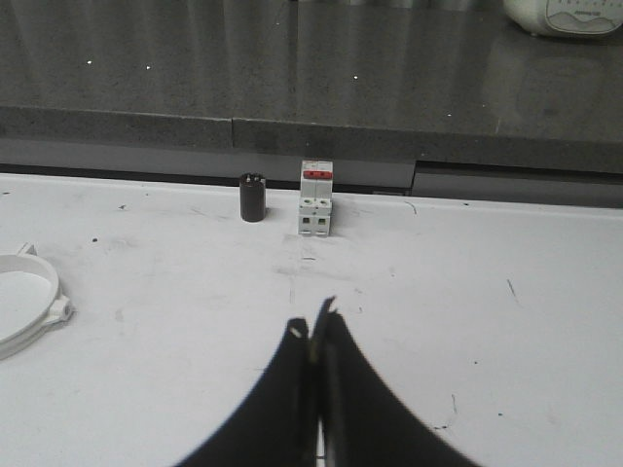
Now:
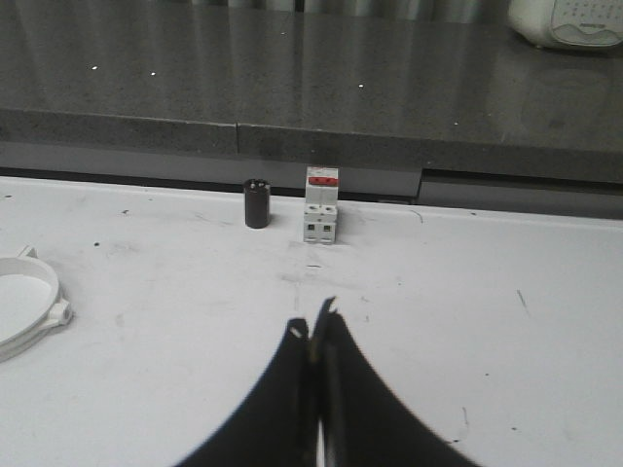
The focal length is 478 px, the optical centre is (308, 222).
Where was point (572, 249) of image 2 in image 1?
[564, 238]
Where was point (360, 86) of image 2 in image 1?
[355, 77]
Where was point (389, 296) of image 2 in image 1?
[383, 287]
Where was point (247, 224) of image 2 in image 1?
[243, 218]
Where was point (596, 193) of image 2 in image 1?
[588, 182]
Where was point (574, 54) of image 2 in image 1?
[570, 42]
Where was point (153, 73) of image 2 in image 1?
[148, 67]
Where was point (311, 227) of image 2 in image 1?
[306, 220]
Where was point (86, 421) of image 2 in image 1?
[87, 414]
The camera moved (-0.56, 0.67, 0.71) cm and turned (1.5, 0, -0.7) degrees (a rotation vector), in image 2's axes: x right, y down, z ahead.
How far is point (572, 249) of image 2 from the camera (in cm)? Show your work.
In image 1: (564, 238)
Lens distortion: small
With the camera's turn undone = (564, 238) rotated by (-1.5, 0, 0.7) degrees = (564, 254)
Parallax in x = 564 - 572 = -8 px, too small to triangulate
Estimated depth ≈ 55.3 cm
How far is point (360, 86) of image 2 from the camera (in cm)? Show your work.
In image 1: (355, 77)
Lens distortion: small
With the camera's turn undone = (355, 77) rotated by (-1.5, 0, 0.7) degrees = (356, 91)
Parallax in y = 91 - 86 = 5 px, too small to triangulate
Estimated depth ≈ 68.8 cm
